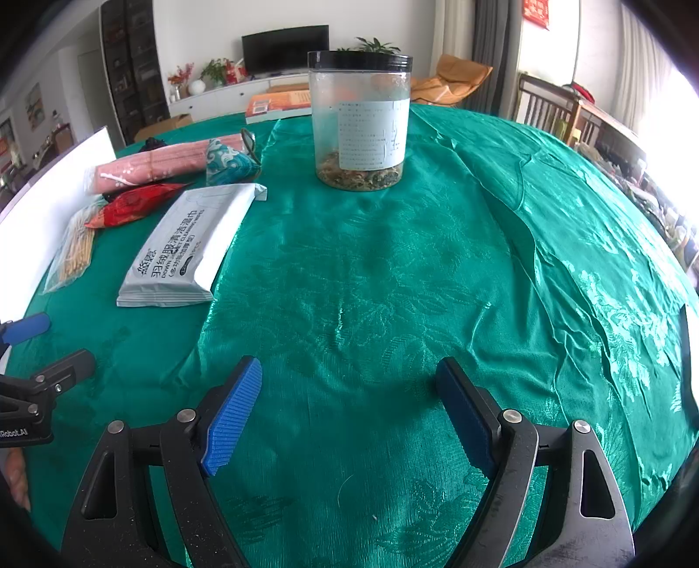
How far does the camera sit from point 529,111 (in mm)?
1482

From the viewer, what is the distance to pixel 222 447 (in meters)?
0.067

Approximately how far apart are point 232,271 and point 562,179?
1.420ft

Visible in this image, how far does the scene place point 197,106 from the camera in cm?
204.2

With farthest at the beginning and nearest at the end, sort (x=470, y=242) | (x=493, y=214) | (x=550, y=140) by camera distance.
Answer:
(x=550, y=140)
(x=493, y=214)
(x=470, y=242)

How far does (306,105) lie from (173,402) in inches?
18.16

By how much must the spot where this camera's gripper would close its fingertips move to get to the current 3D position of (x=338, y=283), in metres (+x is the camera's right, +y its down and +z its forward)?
(-0.005, -0.040, 0.024)

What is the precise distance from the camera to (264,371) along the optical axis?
0.393 feet

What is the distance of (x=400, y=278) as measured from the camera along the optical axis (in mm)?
155

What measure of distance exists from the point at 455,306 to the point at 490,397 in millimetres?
69

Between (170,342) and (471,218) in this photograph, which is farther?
(471,218)

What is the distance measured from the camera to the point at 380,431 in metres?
0.101

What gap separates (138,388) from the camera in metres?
0.108

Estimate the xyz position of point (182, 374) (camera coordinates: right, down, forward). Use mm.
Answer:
(-85, 44, 116)

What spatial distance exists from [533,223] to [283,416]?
0.796 ft

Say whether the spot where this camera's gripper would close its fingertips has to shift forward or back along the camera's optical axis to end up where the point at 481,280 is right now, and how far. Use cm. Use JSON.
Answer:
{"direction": "forward", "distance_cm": 2.5}

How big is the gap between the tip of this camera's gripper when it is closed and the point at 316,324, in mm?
26

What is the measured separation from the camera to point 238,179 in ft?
0.746

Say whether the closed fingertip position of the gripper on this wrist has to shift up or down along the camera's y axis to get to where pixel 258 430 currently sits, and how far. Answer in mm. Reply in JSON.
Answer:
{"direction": "down", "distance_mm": 25}

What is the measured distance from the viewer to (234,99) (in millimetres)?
2071

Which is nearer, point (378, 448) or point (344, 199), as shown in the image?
point (378, 448)

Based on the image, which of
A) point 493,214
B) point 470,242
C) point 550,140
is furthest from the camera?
point 550,140

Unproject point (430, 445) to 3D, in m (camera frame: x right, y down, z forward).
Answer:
(0.036, 0.066, 0.096)

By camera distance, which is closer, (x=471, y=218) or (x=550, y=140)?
(x=471, y=218)

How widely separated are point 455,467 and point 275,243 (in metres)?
0.167

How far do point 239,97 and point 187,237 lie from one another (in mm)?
2857

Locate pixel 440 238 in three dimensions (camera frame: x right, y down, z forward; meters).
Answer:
(0.066, -0.035, 0.179)
